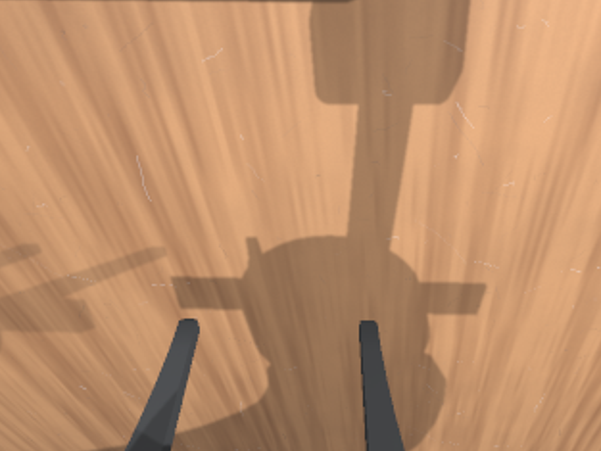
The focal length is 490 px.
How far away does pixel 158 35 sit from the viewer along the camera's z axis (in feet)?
0.450

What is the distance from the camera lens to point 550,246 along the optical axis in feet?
0.595

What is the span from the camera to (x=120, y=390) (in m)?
0.280

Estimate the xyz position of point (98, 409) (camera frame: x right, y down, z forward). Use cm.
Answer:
(-11.8, 10.9, 29.8)

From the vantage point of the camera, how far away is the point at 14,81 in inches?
5.94

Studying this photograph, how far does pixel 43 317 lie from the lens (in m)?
0.235

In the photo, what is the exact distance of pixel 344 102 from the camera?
0.480 feet

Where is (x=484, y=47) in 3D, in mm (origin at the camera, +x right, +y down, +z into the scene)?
(52, -50, 131)

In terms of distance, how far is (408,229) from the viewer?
18.1cm

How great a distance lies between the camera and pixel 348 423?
29.3cm

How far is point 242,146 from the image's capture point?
16.1cm
